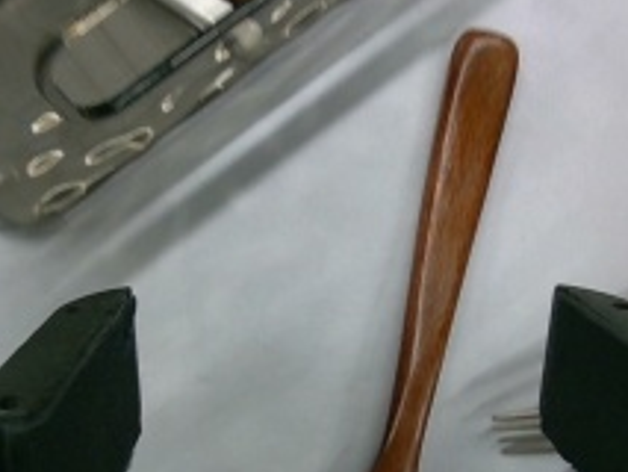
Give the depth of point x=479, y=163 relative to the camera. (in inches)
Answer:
6.1 in
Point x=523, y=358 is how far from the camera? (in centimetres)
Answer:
15.3 cm
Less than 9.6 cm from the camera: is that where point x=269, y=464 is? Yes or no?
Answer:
no
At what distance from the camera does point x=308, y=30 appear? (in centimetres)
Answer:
16.3 cm
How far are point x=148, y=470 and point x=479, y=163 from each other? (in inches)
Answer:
4.2 in
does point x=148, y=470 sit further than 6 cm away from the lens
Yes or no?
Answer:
yes
